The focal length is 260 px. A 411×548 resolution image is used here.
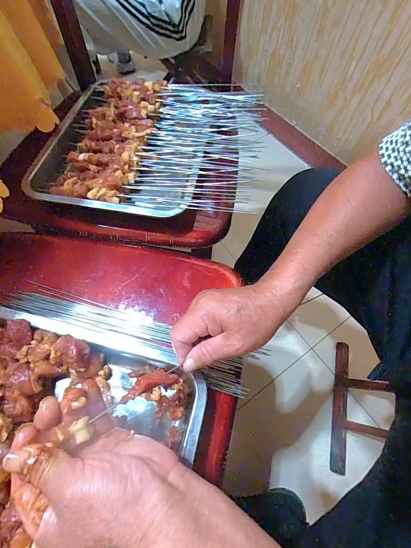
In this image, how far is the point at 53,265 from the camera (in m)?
0.385

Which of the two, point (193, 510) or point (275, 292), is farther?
point (275, 292)

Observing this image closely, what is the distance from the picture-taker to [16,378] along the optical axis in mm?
269

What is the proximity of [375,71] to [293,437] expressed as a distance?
1049 mm

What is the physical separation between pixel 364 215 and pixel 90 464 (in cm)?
32.8

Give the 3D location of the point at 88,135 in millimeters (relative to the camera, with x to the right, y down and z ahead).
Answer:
(-200, -238, 442)

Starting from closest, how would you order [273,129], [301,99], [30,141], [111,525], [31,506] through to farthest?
1. [111,525]
2. [31,506]
3. [30,141]
4. [301,99]
5. [273,129]

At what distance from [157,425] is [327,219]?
294 mm

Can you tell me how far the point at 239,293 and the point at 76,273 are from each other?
0.254 metres

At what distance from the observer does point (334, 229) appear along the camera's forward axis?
0.272m

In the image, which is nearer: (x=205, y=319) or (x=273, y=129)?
(x=205, y=319)

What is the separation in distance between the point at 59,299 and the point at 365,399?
2.483 ft

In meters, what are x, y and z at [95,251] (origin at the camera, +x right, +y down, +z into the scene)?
(-0.168, -0.035, 0.393)

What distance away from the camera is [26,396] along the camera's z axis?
26.7 centimetres

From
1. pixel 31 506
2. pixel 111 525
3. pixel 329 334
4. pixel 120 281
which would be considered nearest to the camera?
pixel 111 525

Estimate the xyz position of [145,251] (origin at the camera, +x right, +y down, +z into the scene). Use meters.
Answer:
(-0.092, -0.035, 0.397)

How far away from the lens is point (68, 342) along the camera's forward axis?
0.287 metres

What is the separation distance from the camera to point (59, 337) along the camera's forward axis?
0.973 ft

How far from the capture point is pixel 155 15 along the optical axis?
794 mm

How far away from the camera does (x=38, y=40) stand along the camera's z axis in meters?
0.472

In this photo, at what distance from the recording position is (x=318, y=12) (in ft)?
2.640

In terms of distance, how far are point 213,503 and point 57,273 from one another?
337mm

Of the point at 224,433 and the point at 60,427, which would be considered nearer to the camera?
the point at 60,427
